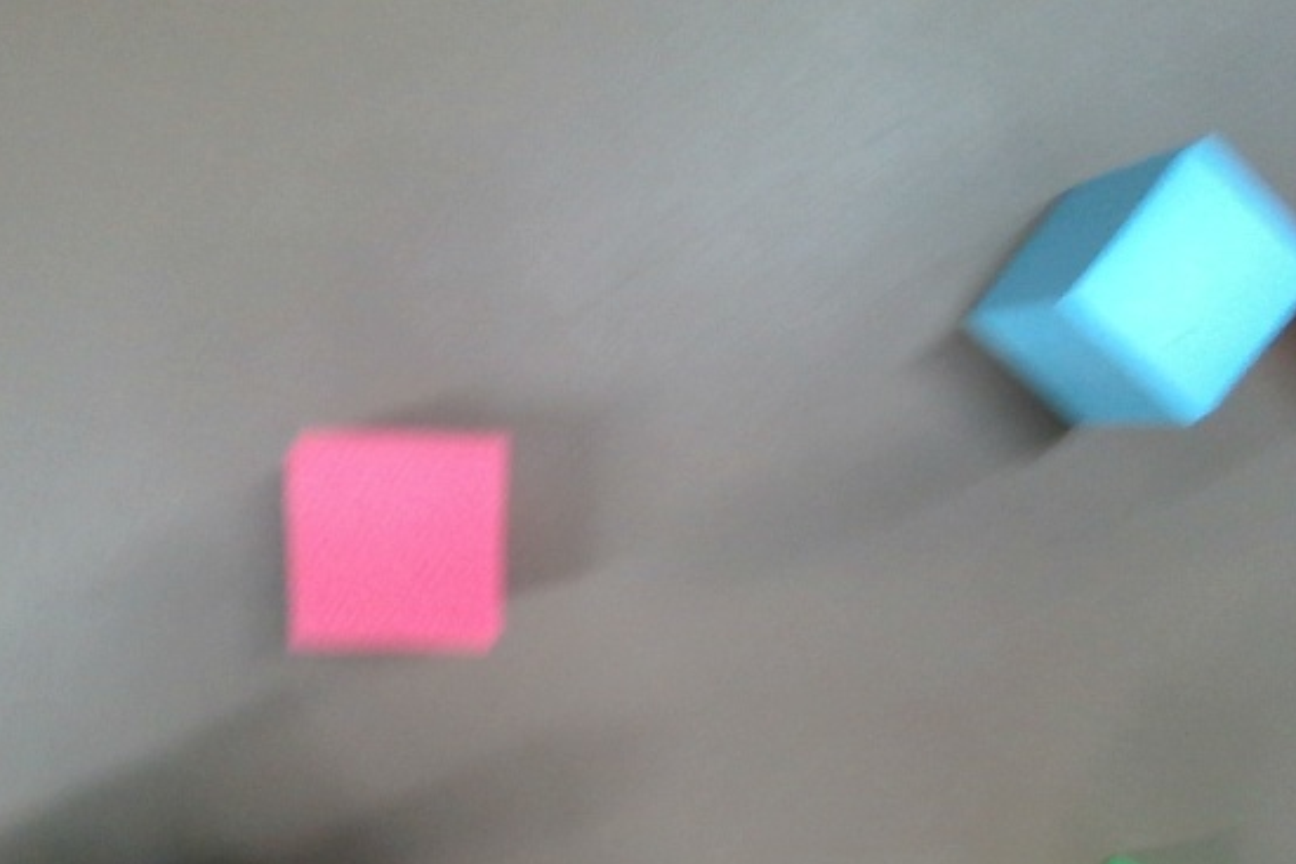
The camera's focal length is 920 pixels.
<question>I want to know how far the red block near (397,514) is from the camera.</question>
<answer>26.5cm or so.</answer>
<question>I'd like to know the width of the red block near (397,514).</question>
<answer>Roughly 6.3cm.</answer>
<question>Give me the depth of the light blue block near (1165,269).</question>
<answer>27.4cm, roughly.</answer>
